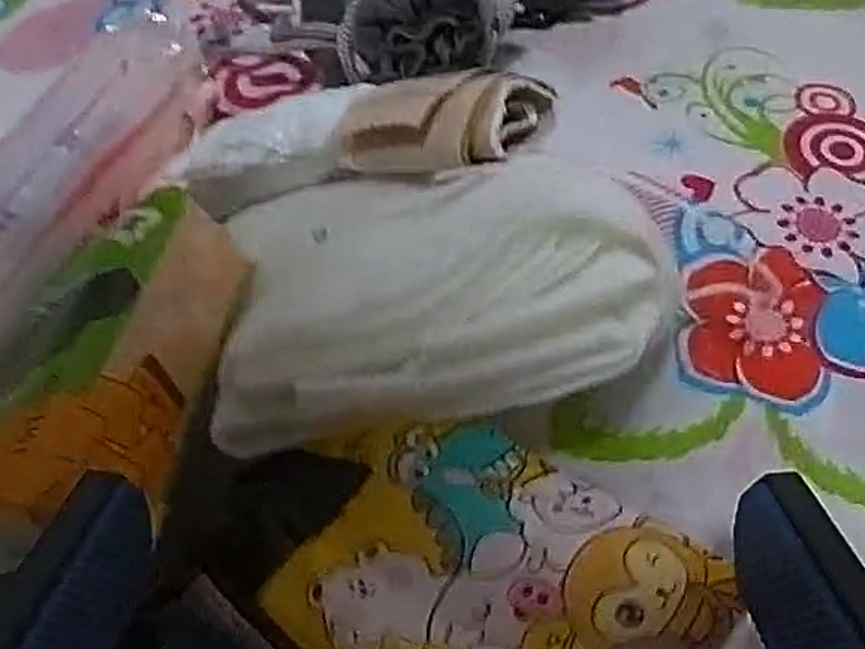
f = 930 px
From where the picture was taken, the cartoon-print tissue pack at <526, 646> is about 107 millimeters away.
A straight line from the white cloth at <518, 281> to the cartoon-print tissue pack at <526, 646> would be 51 millimeters long.
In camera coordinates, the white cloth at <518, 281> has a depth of 132 millimeters.
